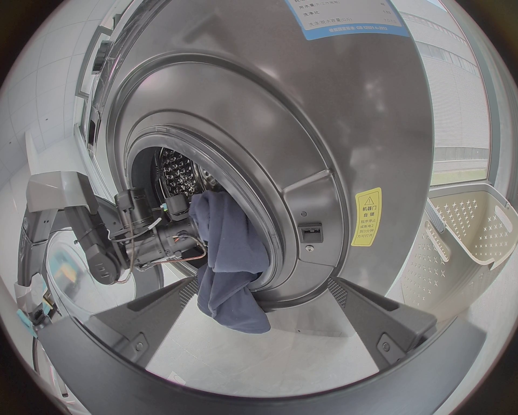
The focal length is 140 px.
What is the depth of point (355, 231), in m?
0.10
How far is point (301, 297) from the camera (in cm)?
20.2
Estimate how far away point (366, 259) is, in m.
0.11
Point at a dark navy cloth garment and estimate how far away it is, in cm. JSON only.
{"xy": [236, 254], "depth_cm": 15.0}
